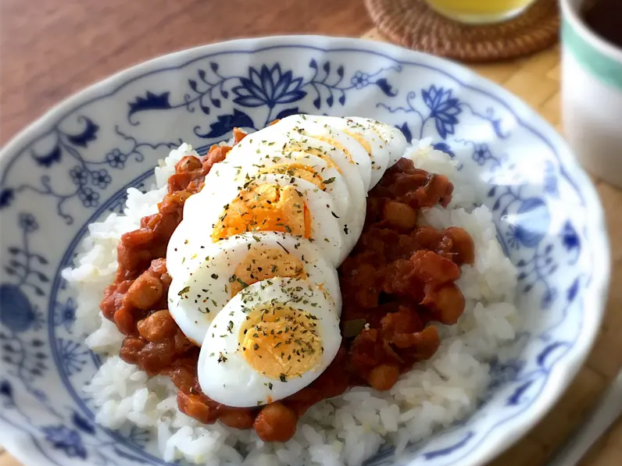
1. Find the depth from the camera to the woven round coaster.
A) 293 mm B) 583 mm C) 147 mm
B
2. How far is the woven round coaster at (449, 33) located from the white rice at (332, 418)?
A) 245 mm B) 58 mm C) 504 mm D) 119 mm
A
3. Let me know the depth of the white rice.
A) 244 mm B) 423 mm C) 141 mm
B
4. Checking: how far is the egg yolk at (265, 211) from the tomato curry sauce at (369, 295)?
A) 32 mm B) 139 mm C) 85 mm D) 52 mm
D
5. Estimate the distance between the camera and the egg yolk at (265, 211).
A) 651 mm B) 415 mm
B
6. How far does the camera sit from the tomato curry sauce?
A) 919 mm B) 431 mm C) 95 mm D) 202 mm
B
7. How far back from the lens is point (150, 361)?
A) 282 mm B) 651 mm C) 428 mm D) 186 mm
C
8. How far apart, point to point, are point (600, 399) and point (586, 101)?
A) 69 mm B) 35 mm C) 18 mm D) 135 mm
D
